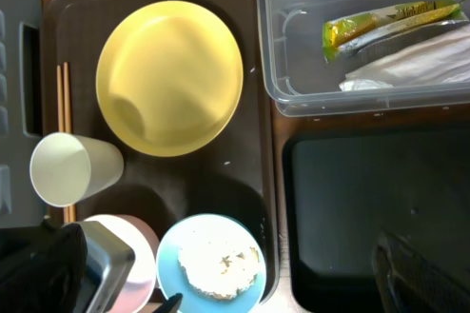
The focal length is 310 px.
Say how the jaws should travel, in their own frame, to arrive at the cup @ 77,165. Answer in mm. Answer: left by 157 millimetres / down by 87 millimetres / forward by 211 millimetres
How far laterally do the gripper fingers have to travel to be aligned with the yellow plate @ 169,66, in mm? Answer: left by 71 millimetres
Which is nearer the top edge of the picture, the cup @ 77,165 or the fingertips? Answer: the cup @ 77,165
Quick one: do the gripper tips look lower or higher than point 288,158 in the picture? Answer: lower
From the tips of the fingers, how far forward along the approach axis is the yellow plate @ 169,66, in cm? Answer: 31.4 centimetres
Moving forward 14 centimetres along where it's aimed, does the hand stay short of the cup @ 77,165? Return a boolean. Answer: true
